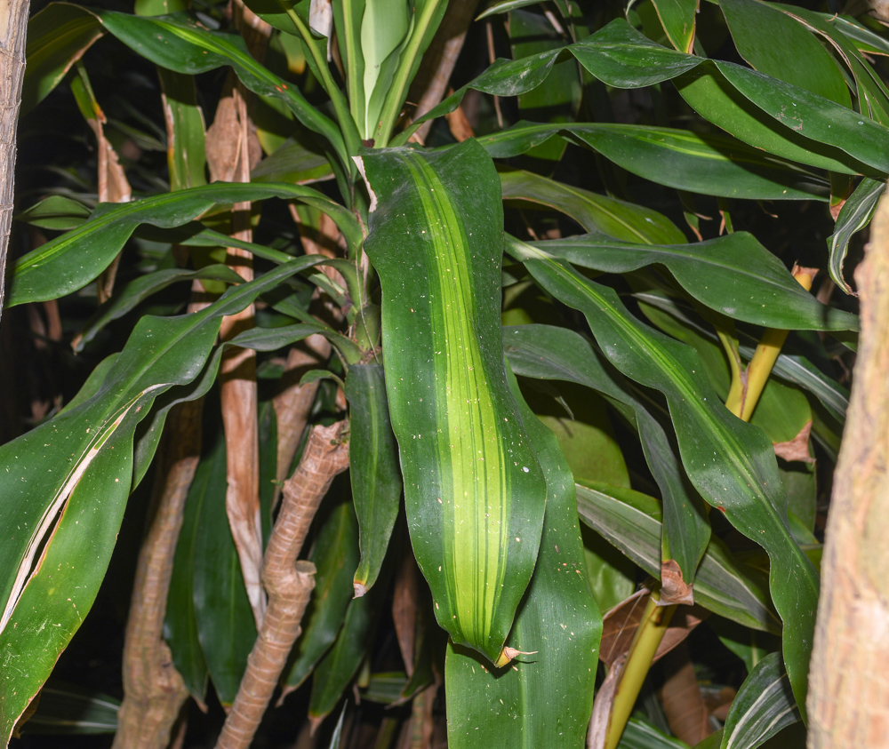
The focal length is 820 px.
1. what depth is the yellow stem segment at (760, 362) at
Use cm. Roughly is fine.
59cm or so.
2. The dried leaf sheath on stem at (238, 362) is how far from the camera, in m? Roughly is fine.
Its depth is about 0.66m.
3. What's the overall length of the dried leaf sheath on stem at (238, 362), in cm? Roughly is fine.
I'd put the dried leaf sheath on stem at (238, 362) at 45cm.
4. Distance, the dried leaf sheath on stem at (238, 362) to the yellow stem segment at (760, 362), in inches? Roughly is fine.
My estimate is 16in.
